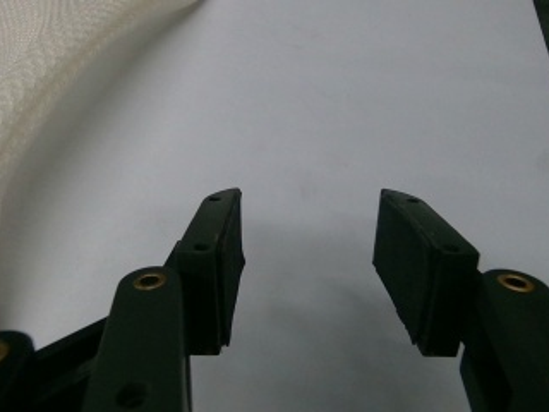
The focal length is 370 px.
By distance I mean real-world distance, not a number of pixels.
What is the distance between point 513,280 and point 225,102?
14.6 cm

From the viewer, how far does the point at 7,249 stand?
0.140 m

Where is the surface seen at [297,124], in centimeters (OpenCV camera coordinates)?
(1.1, -3.7, 16.9)

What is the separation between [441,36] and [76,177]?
7.82 inches

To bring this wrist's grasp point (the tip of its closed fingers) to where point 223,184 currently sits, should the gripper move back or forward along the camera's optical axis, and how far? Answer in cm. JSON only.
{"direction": "forward", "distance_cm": 3.9}

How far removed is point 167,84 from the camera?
192 millimetres

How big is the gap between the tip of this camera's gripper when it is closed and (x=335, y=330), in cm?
3.3

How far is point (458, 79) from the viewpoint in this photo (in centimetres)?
18.0

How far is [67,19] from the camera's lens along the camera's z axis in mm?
181

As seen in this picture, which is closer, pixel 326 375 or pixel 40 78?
pixel 326 375

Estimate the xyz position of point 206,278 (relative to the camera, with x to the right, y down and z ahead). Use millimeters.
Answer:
(-13, 14, 73)

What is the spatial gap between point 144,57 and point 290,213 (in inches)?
5.23

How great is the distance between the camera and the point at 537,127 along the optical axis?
0.521 ft

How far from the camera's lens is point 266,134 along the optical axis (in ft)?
0.547

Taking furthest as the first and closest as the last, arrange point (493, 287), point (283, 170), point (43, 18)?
point (43, 18), point (283, 170), point (493, 287)

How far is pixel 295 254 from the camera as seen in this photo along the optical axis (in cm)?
13.1

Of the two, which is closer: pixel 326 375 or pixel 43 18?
pixel 326 375

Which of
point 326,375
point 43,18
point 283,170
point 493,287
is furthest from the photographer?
point 43,18

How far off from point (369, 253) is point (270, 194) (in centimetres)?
4.4

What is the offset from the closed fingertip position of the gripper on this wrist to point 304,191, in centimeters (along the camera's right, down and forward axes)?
(0.2, -1.2, 3.4)

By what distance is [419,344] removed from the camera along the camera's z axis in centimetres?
7.9

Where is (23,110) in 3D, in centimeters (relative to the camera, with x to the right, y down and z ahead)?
(-10.3, -3.9, 15.2)

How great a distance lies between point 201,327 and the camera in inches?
2.97

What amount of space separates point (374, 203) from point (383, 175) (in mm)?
14

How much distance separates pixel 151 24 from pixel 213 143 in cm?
10.1

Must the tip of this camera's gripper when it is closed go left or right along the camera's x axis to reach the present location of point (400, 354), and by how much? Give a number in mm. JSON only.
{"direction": "right", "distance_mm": 28}

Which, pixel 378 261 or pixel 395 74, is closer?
pixel 378 261
